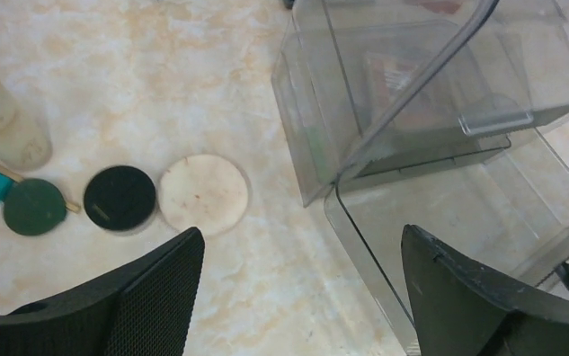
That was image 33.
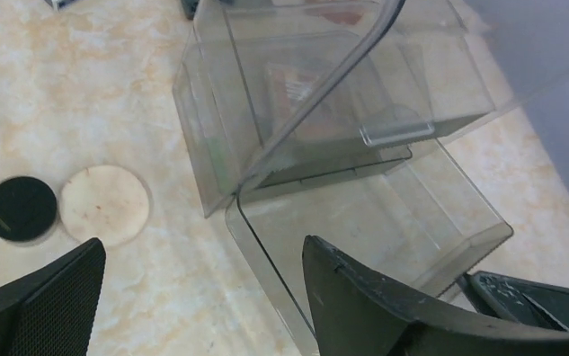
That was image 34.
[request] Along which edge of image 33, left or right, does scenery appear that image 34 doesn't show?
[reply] left
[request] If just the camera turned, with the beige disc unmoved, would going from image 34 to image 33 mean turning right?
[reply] no
